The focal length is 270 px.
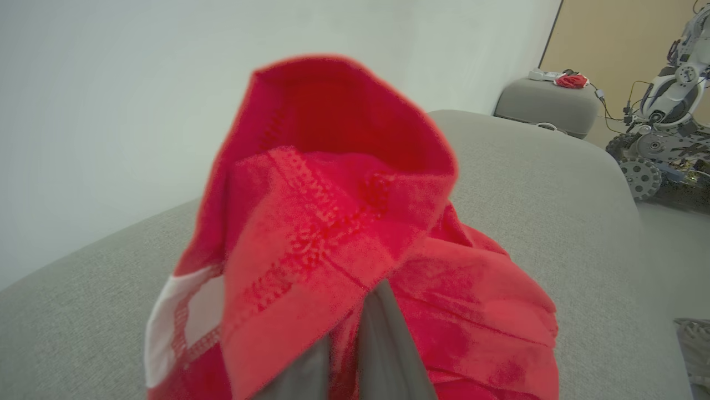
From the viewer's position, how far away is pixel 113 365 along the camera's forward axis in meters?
0.142

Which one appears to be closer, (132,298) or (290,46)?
(132,298)

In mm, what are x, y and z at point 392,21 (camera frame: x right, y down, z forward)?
(70, -365, 495)

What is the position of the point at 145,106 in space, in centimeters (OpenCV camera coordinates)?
(-22.8, -12.3, 28.7)

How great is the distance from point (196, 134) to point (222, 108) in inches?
1.87

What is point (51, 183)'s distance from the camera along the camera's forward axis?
25.6 centimetres

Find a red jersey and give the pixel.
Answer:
(333, 221)

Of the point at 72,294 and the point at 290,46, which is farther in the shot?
the point at 290,46

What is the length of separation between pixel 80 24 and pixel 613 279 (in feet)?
1.755

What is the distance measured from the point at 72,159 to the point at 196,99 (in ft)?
0.460

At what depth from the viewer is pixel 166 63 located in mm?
281

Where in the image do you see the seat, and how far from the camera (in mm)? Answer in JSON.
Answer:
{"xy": [554, 184], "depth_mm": 399}

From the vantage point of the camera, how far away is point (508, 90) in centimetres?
144.2

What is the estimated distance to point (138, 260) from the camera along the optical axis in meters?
0.205

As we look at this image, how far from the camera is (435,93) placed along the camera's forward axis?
0.748 metres

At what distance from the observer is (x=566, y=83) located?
147.0 cm

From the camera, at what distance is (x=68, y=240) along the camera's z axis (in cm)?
28.6

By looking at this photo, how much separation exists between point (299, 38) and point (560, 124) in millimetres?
1633

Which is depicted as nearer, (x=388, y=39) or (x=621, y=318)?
(x=621, y=318)
